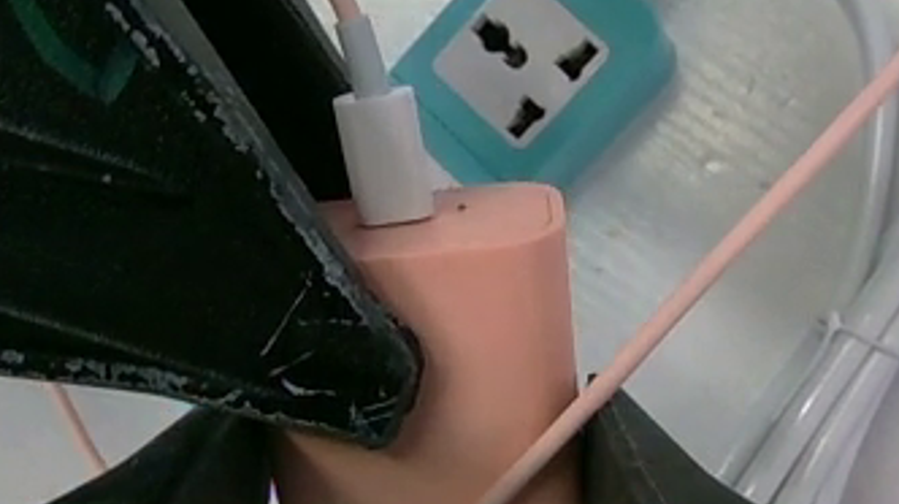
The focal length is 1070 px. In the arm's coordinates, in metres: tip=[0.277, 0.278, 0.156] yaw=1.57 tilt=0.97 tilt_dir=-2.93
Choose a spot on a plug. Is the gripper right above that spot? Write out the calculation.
Plug: pixel (545, 55)
Where the gripper would land: (424, 405)
Error right in the image ≈ -0.009 m (measured in the arm's xy plane; from this camera angle, the point appears right of the landing spot)
Error up in the image ≈ 0.080 m
Image right, in the arm's axes = (cos(yaw), sin(yaw)) = (cos(1.57), sin(1.57)) = (0.001, 1.000)
Image up, in the arm's axes = (-sin(yaw), cos(yaw)) = (-1.000, 0.001)
Move = error right · image right + error up · image up = -0.009 · (0.001, 1.000) + 0.080 · (-1.000, 0.001) = (-0.080, -0.009) m
New position = tip + move = (0.277, 0.278) + (-0.080, -0.009) = (0.197, 0.269) m
Length of the move = √((-0.080)² + (-0.009)²) = 0.081 m
Lined up (within 0.02 m)? 0.081 ≥ 0.02, so no
